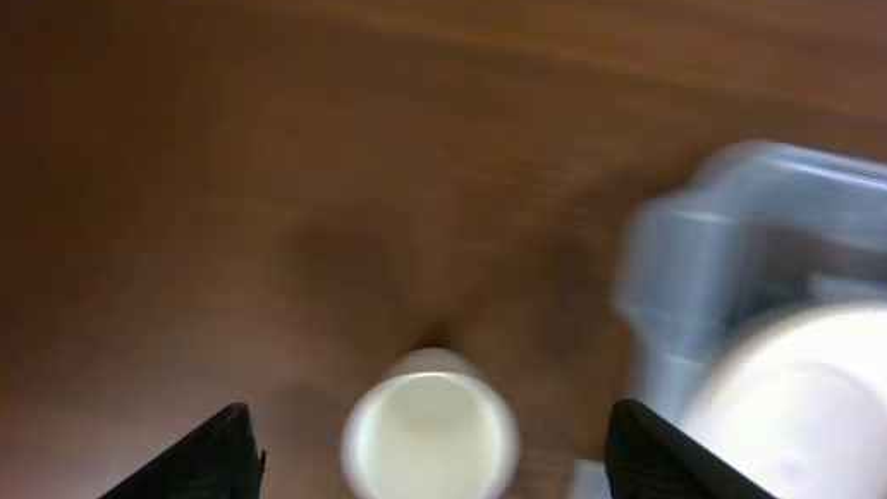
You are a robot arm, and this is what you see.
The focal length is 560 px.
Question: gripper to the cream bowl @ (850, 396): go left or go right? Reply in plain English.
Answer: The cream bowl @ (850, 396) is positioned to the gripper's right.

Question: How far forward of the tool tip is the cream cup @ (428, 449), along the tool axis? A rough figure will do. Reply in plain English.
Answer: Ignoring sideways offset, the cream cup @ (428, 449) is ahead of the fingertips along the gripper's pointing direction by 5 inches.

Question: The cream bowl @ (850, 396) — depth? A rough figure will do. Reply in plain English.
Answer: In camera coordinates, the cream bowl @ (850, 396) has a depth of 13 inches.

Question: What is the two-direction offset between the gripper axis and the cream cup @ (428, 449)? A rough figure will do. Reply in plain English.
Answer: You point straight at the cream cup @ (428, 449) after moving 0 inches to the left and 6 inches down.

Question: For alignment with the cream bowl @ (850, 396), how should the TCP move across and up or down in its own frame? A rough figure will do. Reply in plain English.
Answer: Aligning the claw with the cream bowl @ (850, 396) in the end effector's frame takes 9 inches to the right and 6 inches down.

